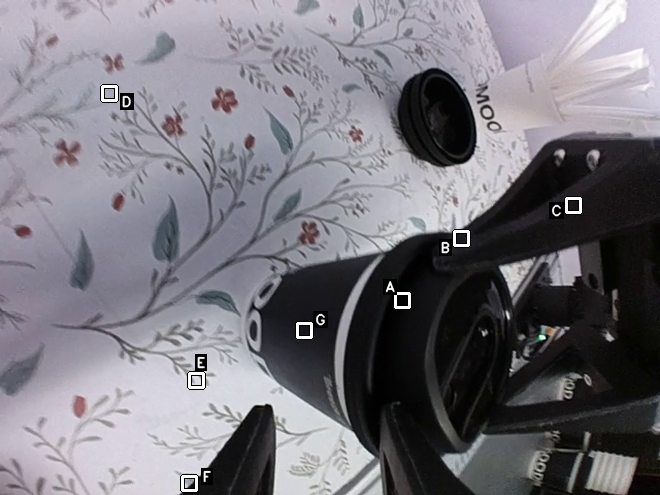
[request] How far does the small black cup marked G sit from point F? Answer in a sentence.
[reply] The straight-line distance between point F and the small black cup marked G is 128 millimetres.
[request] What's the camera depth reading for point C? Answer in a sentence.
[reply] Point C is at a depth of 80 millimetres.
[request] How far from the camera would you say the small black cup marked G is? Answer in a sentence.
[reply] From the viewpoint of this photo, the small black cup marked G is 120 millimetres away.
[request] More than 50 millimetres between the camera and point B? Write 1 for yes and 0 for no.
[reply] 1
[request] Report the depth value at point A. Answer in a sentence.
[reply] Relative to the camera, point A sits at a depth of 102 millimetres.
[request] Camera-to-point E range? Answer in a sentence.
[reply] Measured from the camera, point E is 166 millimetres away.
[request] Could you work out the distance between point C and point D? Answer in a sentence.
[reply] The actual distance between point C and point D is close to 201 millimetres.
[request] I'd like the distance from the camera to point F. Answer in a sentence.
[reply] Measured from the camera, point F is 153 millimetres away.
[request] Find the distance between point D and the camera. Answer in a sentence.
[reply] The camera depth at point D is 145 millimetres.
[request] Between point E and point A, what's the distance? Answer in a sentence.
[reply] Measured point to point, point E and point A are 123 millimetres apart.
